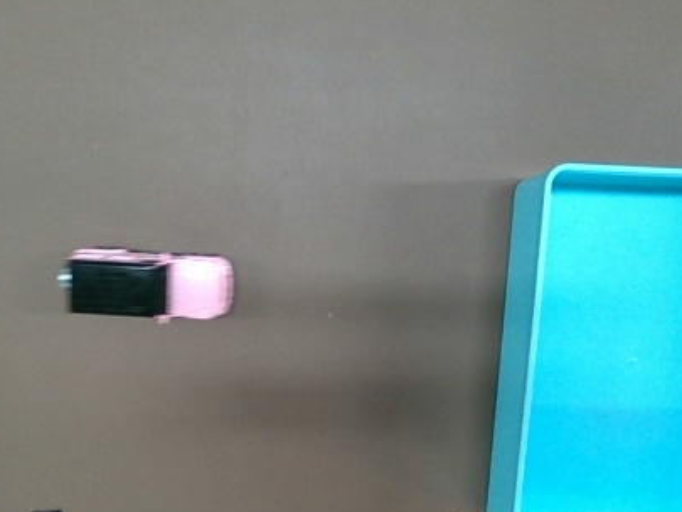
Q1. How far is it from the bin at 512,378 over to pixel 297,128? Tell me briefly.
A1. It comes to 0.262 m.

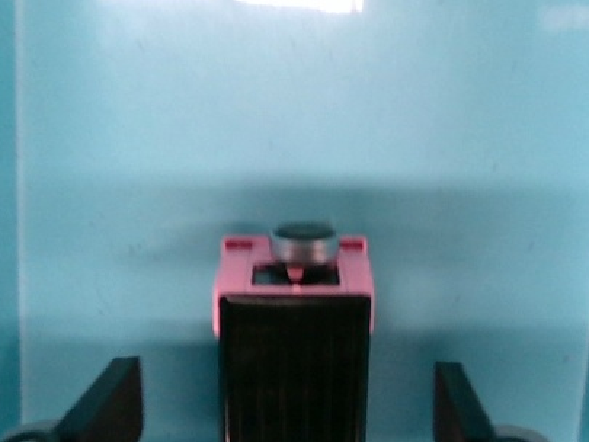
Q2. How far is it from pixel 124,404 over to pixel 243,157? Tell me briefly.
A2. It comes to 0.092 m.

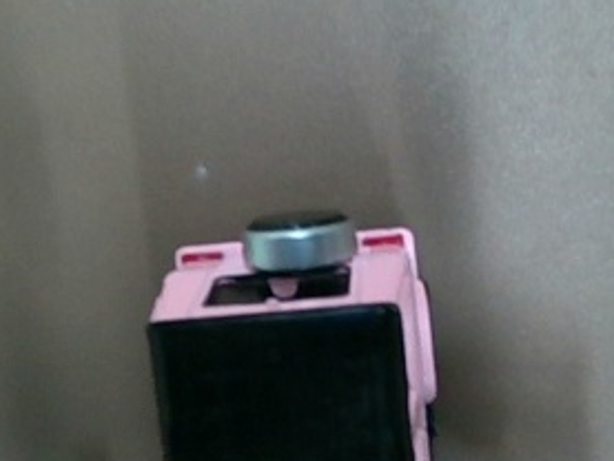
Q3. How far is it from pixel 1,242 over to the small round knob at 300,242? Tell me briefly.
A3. It comes to 0.083 m.

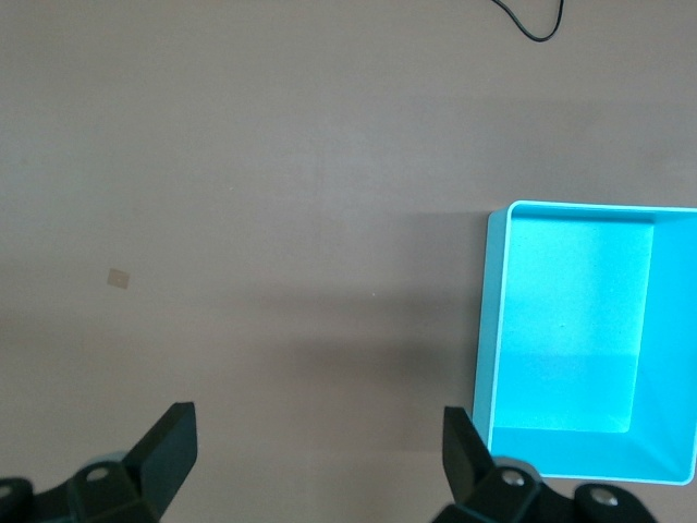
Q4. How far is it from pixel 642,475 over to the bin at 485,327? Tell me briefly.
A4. It comes to 0.245 m.

